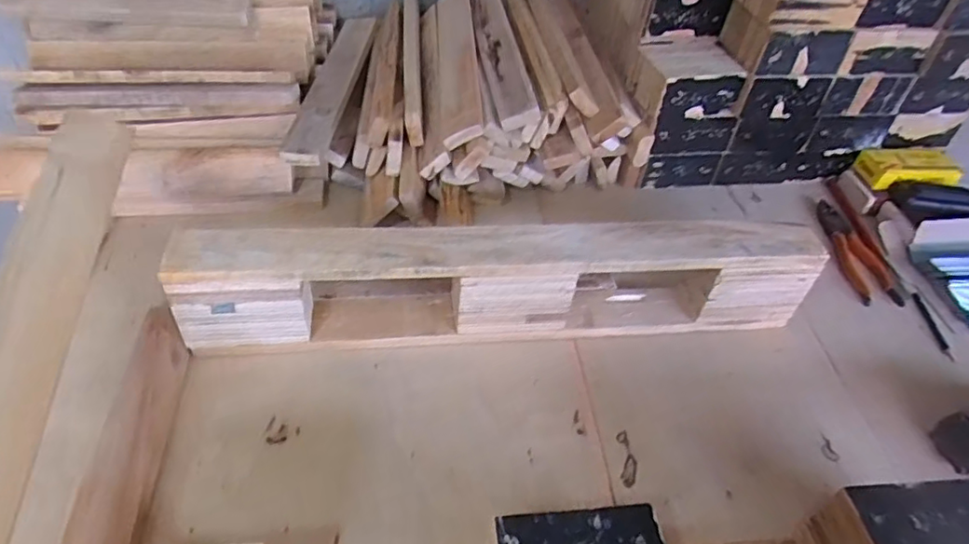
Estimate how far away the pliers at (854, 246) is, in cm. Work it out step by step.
Edge pixels: (822, 198), (896, 305)
True span across the line of sight ~ 16.8 cm
Span in pixels = sqrt((896 - 822)**2 + (305 - 198)**2) = 130 px
Focal length ~ 610 px
Depth = focal length * true span / span in pixels = 610 * 16.8 / 130 = 78.8 cm
